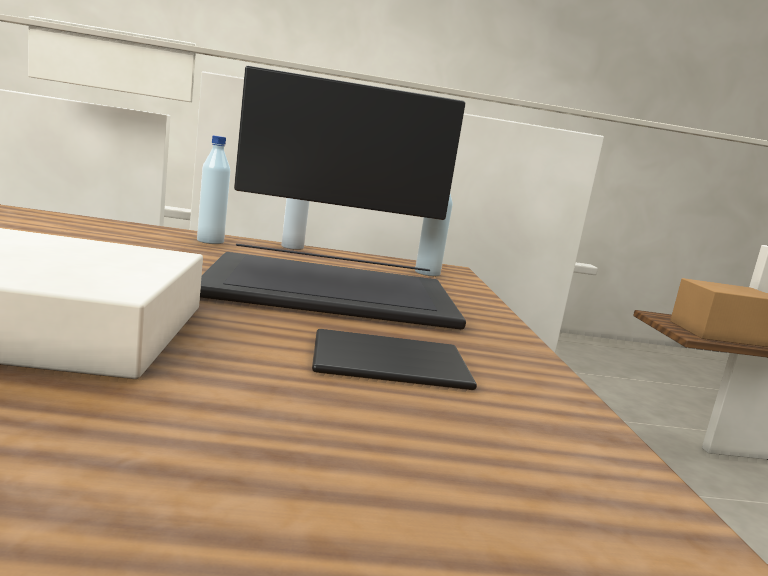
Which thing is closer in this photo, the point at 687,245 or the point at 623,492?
the point at 623,492

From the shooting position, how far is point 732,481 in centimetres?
234.2

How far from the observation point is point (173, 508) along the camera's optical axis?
468 millimetres

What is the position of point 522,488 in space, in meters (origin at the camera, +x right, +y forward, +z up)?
(0.132, 0.575, -0.191)

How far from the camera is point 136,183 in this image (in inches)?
85.47

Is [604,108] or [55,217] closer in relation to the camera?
[55,217]

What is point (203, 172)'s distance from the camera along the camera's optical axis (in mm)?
1449

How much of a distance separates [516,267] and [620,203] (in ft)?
7.140

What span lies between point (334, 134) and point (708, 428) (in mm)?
2182

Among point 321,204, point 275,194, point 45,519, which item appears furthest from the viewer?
point 321,204

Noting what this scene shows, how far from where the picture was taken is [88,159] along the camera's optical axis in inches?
84.24

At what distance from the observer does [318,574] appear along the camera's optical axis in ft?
1.381

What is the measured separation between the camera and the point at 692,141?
3896 millimetres

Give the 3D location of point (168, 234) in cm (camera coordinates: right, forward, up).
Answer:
(-54.5, 152.3, 13.5)

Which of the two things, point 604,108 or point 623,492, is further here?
point 604,108

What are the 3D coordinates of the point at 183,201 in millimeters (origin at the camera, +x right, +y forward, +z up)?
(-1253, 3762, 541)

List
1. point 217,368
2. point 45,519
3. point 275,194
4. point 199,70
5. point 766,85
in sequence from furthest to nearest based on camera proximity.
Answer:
1. point 766,85
2. point 199,70
3. point 275,194
4. point 217,368
5. point 45,519

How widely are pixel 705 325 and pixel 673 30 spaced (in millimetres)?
2397

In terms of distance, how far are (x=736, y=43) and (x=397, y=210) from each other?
353.7 centimetres

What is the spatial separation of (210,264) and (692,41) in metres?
3.680

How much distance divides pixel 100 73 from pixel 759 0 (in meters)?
3.852

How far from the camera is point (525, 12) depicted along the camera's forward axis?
363.7 cm

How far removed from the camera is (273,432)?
609 millimetres
